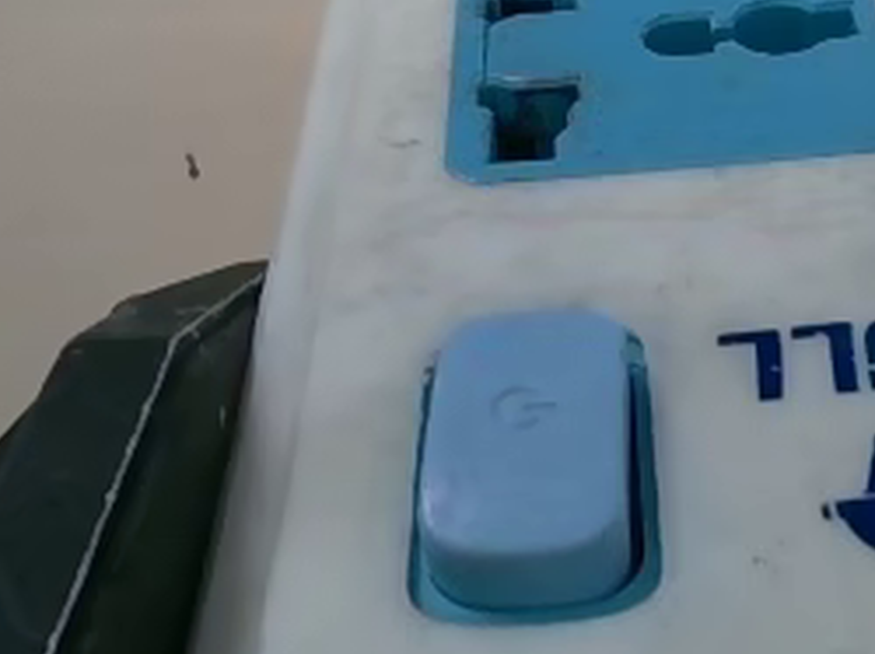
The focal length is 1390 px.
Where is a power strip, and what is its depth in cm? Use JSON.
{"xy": [747, 512], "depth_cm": 6.8}
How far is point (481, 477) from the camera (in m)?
0.067
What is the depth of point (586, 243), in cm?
8.4
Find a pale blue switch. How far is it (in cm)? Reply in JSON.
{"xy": [526, 515], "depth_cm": 6.5}
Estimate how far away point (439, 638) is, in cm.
6.4
